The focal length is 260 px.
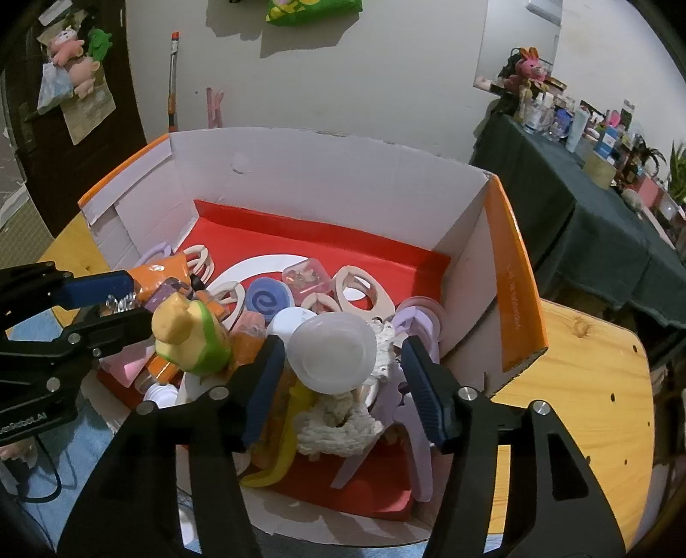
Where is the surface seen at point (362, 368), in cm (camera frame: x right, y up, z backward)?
(1.0, -4.1, -10.9)

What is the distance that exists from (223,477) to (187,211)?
0.271 meters

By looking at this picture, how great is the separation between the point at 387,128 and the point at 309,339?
1.025m

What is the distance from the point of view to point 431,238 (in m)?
0.201

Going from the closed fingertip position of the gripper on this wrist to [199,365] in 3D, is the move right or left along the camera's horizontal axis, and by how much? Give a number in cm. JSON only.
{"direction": "left", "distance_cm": 6.8}

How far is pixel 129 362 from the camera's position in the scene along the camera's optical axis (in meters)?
0.109

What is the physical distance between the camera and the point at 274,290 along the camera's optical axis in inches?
7.12

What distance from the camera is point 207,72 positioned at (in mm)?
832

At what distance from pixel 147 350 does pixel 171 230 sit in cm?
15.3

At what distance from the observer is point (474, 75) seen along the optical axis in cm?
65.6

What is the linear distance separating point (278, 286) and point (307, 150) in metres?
0.102

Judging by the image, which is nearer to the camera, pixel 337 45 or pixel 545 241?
pixel 545 241

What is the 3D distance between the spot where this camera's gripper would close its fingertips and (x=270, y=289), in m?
0.076

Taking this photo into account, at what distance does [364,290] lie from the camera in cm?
21.0

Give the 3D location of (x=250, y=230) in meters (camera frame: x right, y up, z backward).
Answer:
(-0.089, 0.043, -0.248)

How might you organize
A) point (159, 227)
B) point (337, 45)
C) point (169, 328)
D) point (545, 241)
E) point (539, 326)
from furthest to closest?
point (337, 45), point (545, 241), point (159, 227), point (169, 328), point (539, 326)

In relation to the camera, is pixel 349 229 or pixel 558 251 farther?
pixel 558 251

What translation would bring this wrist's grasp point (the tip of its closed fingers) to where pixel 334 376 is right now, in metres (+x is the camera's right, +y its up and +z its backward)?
(-0.004, -0.009, 0.018)

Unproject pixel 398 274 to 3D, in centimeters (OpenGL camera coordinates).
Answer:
(4.9, -0.1, -22.4)

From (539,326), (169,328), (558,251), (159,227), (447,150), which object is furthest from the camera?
(447,150)

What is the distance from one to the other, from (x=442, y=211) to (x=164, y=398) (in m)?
0.234

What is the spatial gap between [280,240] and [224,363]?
0.144m

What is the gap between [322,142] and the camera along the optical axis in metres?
0.172

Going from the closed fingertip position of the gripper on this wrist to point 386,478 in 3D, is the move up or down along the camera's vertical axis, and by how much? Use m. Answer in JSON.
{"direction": "down", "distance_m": 0.081}

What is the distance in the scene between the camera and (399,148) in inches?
6.27

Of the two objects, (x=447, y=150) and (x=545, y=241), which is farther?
(x=447, y=150)

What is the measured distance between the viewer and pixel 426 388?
0.078 m
